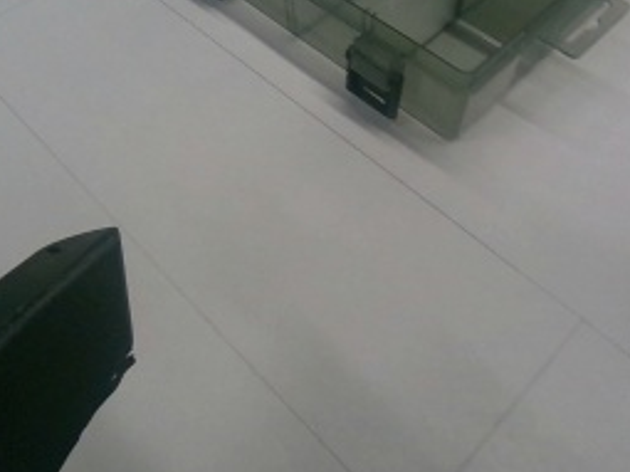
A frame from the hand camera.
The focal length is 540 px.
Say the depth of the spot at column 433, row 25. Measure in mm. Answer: 245 millimetres
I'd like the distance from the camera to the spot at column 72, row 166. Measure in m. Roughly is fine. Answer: 0.23 metres
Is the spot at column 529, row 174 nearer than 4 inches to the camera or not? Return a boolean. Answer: False
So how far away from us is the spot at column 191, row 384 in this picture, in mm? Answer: 185 millimetres
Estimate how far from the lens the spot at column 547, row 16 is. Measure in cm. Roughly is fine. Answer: 20 centimetres
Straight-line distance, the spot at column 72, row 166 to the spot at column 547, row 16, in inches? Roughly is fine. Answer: 8 inches
